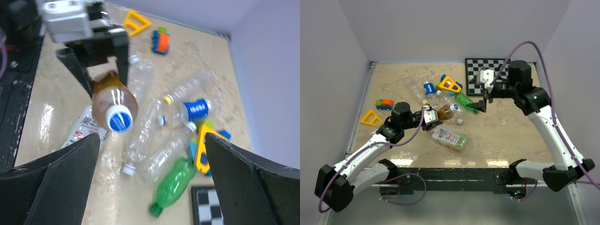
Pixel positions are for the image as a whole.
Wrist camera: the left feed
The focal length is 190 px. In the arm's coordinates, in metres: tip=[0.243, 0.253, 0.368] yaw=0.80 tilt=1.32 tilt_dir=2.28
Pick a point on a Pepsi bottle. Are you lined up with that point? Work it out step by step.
Pepsi bottle: at (196, 109)
Where the gripper would land if lowered straight down: (106, 177)
Offset right in the image ≈ 0.241 m
Offset up in the image ≈ 0.202 m
Image right, in the arm's axes = (cos(yaw), sin(yaw)) = (cos(0.80), sin(0.80)) = (0.697, 0.717)
Image up, in the arm's axes = (-sin(yaw), cos(yaw)) = (-0.717, 0.697)
Move = offset right * image right + offset up * image up = 0.241 * (0.697, 0.717) + 0.202 * (-0.717, 0.697) = (0.023, 0.314) m
Target = tip + move = (0.243, 0.253) + (0.023, 0.314) = (0.266, 0.567) m
Length of the move = sqrt(0.023^2 + 0.314^2) = 0.315 m
Lined up (within 0.02 m)? 0.315 >= 0.02, so no
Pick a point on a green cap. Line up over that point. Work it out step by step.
Green cap: at (154, 209)
Where the gripper would land if lowered straight down: (106, 177)
Offset right in the image ≈ 0.120 m
Offset up in the image ≈ -0.070 m
Image right, in the arm's axes = (cos(yaw), sin(yaw)) = (cos(0.80), sin(0.80)) = (0.697, 0.717)
Image up, in the arm's axes = (-sin(yaw), cos(yaw)) = (-0.717, 0.697)
Move = offset right * image right + offset up * image up = 0.120 * (0.697, 0.717) + (-0.070) * (-0.717, 0.697) = (0.134, 0.037) m
Target = tip + move = (0.243, 0.253) + (0.134, 0.037) = (0.377, 0.290) m
Length of the move = sqrt(0.134^2 + 0.037^2) = 0.139 m
Lined up to begin with (within 0.02 m)? 0.139 >= 0.02, so no
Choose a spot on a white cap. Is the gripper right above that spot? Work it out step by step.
White cap: at (128, 169)
Where the gripper would land if lowered straight down: (106, 177)
Offset right in the image ≈ 0.048 m
Offset up in the image ≈ 0.018 m
Image right, in the arm's axes = (cos(yaw), sin(yaw)) = (cos(0.80), sin(0.80)) = (0.697, 0.717)
Image up, in the arm's axes = (-sin(yaw), cos(yaw)) = (-0.717, 0.697)
Move = offset right * image right + offset up * image up = 0.048 * (0.697, 0.717) + 0.018 * (-0.717, 0.697) = (0.021, 0.047) m
Target = tip + move = (0.243, 0.253) + (0.021, 0.047) = (0.264, 0.300) m
Length of the move = sqrt(0.021^2 + 0.047^2) = 0.051 m
Lined up (within 0.02 m)? 0.051 >= 0.02, so no
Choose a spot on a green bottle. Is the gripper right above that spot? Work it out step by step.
Green bottle: at (177, 183)
Where the gripper would land if lowered straight down: (106, 177)
Offset right in the image ≈ 0.169 m
Offset up in the image ≈ -0.010 m
Image right, in the arm's axes = (cos(yaw), sin(yaw)) = (cos(0.80), sin(0.80)) = (0.697, 0.717)
Image up, in the arm's axes = (-sin(yaw), cos(yaw)) = (-0.717, 0.697)
Move = offset right * image right + offset up * image up = 0.169 * (0.697, 0.717) + (-0.010) * (-0.717, 0.697) = (0.125, 0.114) m
Target = tip + move = (0.243, 0.253) + (0.125, 0.114) = (0.368, 0.367) m
Length of the move = sqrt(0.125^2 + 0.114^2) = 0.169 m
Lined up (within 0.02 m)? 0.169 >= 0.02, so no
